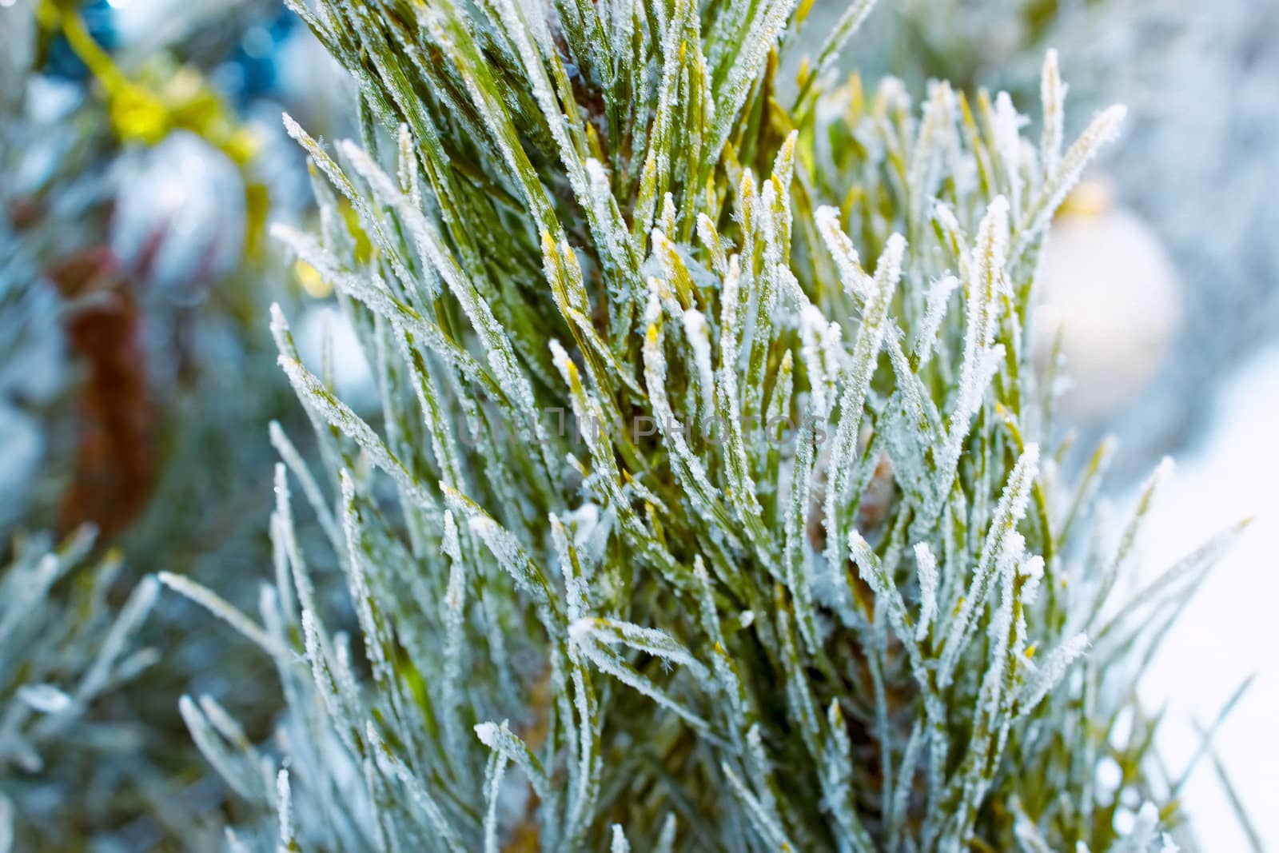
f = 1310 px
Input: how long is the christmas ornament at (1104, 300)
Output: It's about 0.08m long.
Input: Give me the range from the camera to the christmas ornament at (1104, 300).
Output: The depth is 0.44m.
